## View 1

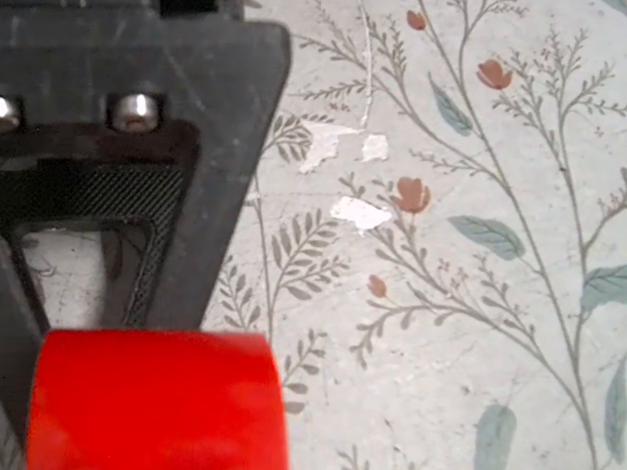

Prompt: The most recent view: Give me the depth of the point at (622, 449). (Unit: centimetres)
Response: Approximately 20.0 cm.

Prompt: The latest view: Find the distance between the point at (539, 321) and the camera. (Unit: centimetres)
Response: Approximately 20.8 cm.

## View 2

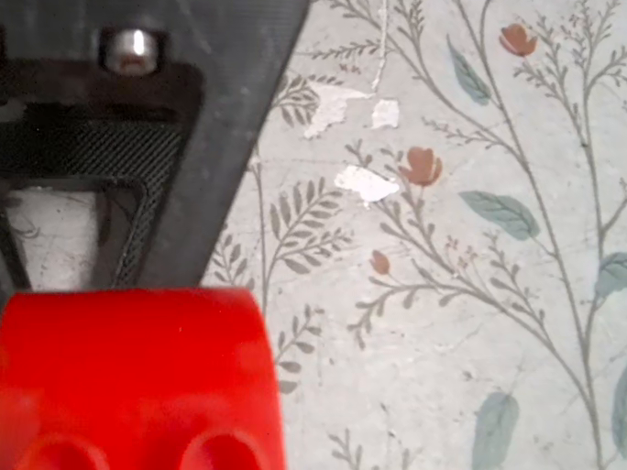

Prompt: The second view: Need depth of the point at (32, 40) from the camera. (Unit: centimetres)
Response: Approximately 8.1 cm.

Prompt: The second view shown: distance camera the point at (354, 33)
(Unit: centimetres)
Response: Approximately 20.9 cm.

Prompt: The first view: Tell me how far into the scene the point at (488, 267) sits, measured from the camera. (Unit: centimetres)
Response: Approximately 21.0 cm.

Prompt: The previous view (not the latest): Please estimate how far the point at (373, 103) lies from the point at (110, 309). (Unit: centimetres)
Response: Approximately 11.0 cm.

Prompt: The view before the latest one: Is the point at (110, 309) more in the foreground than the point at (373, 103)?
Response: Yep.

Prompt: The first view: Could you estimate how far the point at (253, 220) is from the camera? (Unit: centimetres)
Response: Approximately 19.3 cm.

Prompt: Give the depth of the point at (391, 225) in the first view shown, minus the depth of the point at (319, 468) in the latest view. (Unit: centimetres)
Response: 4.4 cm.

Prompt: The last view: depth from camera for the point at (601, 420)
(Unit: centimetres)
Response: Approximately 19.0 cm.

